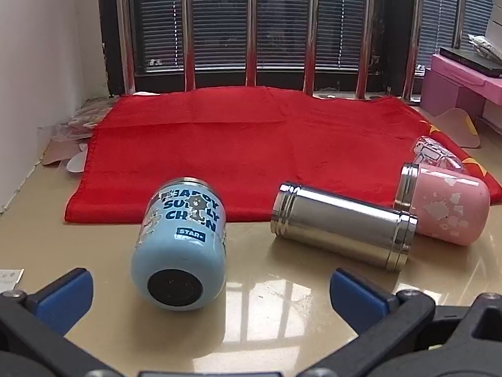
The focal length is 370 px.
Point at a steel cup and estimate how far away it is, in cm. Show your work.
Position in the image: (344, 225)
Opposite edges: (334, 251), (350, 198)
Size in pixels = sqrt((350 - 334)^2 + (251 - 198)^2) = 55 px
True size ≈ 5.7 cm
Distance = focal length * true size / size in pixels = 370 * 5.7 / 55 = 38.3 cm
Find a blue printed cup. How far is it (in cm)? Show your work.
Position in the image: (182, 248)
Opposite edges: (136, 244), (225, 244)
Size in pixels = 225 - 136 = 89 px
True size ≈ 7.7 cm
Distance = focal length * true size / size in pixels = 370 * 7.7 / 89 = 32.0 cm
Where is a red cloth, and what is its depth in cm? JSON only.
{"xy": [264, 156], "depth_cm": 54.3}
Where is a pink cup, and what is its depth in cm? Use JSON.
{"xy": [446, 203], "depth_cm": 35.3}
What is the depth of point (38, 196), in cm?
50.8
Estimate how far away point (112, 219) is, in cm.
45.4
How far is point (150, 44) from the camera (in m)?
0.840
